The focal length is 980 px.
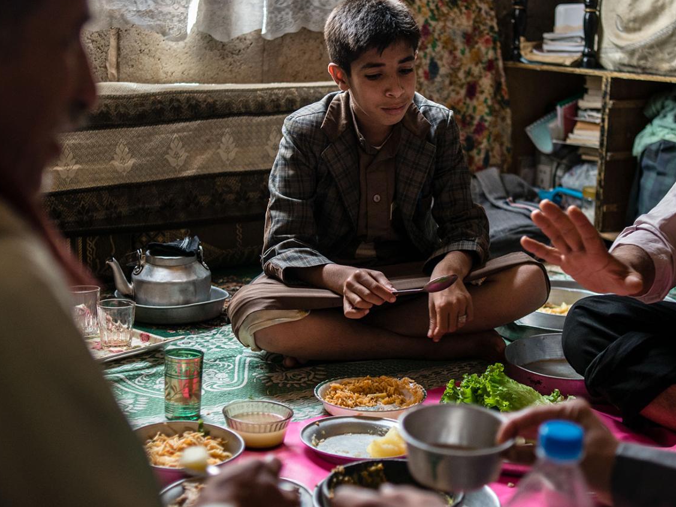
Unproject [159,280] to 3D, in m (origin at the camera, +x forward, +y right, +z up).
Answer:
(3.50, -0.64, -0.10)

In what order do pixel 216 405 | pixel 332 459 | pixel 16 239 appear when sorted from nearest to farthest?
pixel 16 239 < pixel 332 459 < pixel 216 405

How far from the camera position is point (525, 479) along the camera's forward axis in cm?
132

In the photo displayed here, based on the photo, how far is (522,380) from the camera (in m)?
2.84

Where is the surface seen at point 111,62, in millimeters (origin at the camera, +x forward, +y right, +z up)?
(4575, -1066, 903)

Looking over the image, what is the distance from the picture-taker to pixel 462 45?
210 inches

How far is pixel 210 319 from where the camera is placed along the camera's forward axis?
3.64 m

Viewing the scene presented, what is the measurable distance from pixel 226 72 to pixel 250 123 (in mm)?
567

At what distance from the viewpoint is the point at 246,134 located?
4.36m

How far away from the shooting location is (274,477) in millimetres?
1290

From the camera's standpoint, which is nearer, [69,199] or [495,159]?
[69,199]

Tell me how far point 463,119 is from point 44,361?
4.72 metres

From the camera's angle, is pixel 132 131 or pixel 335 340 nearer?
pixel 335 340

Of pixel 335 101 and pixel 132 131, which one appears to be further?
pixel 132 131

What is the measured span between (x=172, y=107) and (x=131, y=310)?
4.39 ft

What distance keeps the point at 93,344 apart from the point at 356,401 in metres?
0.96

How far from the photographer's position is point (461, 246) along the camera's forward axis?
3.19 metres

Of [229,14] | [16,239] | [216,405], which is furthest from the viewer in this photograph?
[229,14]

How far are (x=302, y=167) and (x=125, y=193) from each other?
1163 millimetres

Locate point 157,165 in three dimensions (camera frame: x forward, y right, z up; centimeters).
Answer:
(414, -77, 37)

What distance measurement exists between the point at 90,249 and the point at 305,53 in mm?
1647

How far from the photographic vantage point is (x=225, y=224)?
4408mm

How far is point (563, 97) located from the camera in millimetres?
5885
